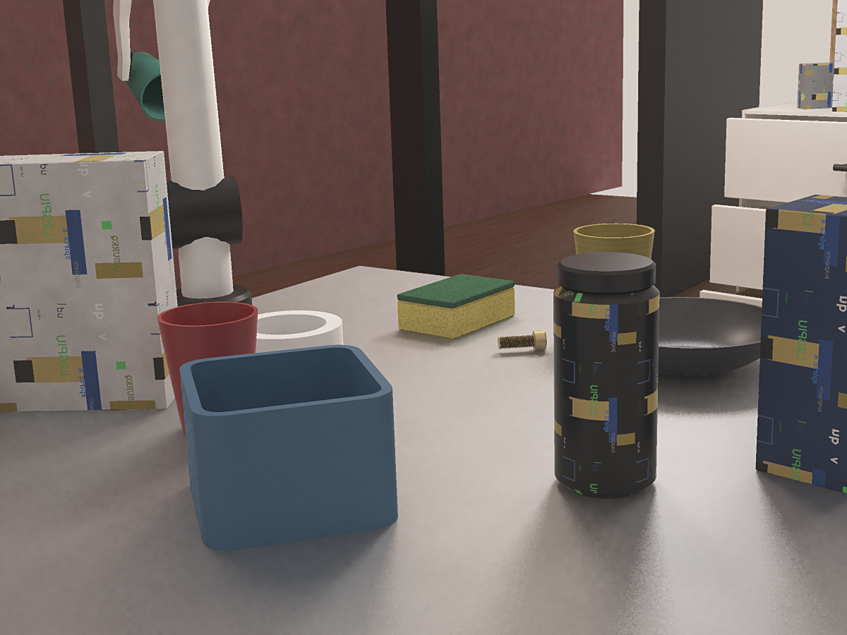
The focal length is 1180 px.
I want the one farther from the camera, the sponge at [456, 305] or the bin at [289, 446].
sponge

Give me the range from the camera to the jar at [605, 374]. Use meters. Just the number.
0.732

Which one is less deep in the scene, the spot at [98, 302] or the spot at [769, 469]?
spot at [769, 469]

Calculate the distance from the bolt at [524, 341] to the bin at [289, 446]. Use meters. Just the number.
0.429

Estimate depth: the bolt at [524, 341]. Use meters. Just the number.
1.086

Roughly how far is the sponge at [456, 305] from the jar at [605, 374] in the actual scene? Use meters. Just the number.
0.411

Estimate how far from the lens the spot at [44, 104] is. Use meters. Just the number.
3.697

Need to know the nearer one: the spot at [724, 318] or the spot at [816, 387].
spot at [816, 387]

